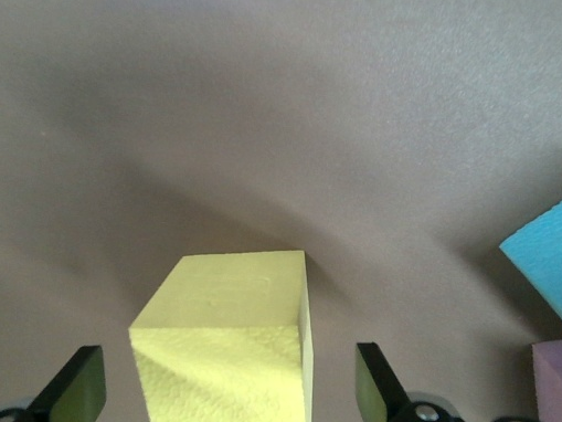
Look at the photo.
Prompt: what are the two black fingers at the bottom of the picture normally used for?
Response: gripping and picking things up

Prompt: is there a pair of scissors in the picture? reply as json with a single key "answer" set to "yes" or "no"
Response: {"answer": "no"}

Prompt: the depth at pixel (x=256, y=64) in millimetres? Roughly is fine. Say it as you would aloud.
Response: One hundred seventy-two millimetres

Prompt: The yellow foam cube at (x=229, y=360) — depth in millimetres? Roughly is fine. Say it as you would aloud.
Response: One hundred thirty-five millimetres

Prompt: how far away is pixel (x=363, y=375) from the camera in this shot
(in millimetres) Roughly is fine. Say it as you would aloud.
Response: One hundred thirty-eight millimetres

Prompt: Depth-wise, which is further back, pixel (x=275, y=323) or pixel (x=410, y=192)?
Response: Pixel (x=410, y=192)

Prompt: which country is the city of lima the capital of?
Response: lima is the capital of peru.

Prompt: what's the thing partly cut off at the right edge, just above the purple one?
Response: it's a blue block, only partly in view.

